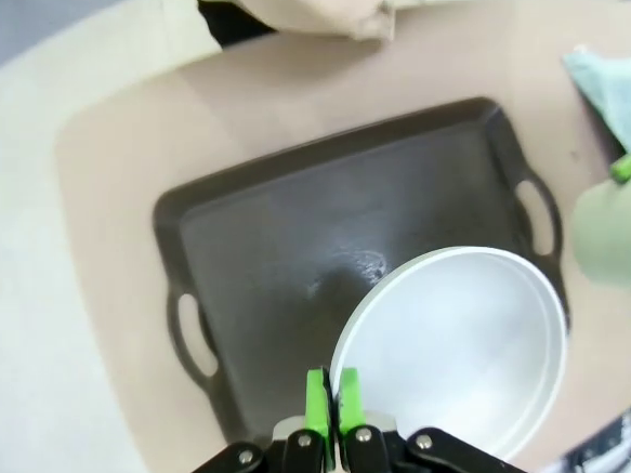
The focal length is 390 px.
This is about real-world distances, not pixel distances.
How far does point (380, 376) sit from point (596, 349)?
479 mm

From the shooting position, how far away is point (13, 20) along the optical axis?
3.836 ft

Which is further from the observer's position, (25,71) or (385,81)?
(25,71)

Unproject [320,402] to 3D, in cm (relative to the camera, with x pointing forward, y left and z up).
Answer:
(12.1, -0.2, -5.4)

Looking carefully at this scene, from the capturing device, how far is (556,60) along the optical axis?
0.48 m

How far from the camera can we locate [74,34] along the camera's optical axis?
1.12 meters

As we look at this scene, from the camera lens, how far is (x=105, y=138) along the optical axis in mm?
376

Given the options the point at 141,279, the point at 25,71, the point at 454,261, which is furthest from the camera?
the point at 25,71

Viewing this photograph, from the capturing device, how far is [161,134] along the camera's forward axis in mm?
385

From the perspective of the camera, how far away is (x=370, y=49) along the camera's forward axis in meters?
0.43

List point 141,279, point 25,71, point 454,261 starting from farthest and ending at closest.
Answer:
point 25,71 → point 141,279 → point 454,261

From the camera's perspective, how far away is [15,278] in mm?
964

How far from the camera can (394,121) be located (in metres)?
0.42

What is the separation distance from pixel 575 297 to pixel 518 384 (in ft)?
1.21

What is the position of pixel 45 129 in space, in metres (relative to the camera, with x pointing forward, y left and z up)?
(1.060, 0.893, 0.367)

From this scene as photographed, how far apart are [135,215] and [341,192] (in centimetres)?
21.4

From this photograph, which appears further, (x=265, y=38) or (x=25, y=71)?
(x=25, y=71)

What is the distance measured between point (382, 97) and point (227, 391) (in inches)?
14.11

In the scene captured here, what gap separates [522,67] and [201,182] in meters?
0.45

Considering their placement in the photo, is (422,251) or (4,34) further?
(4,34)

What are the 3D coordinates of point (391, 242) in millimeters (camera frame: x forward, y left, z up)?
(408, -80, -7)

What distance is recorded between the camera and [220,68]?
1.315 feet

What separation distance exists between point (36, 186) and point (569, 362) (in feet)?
4.61
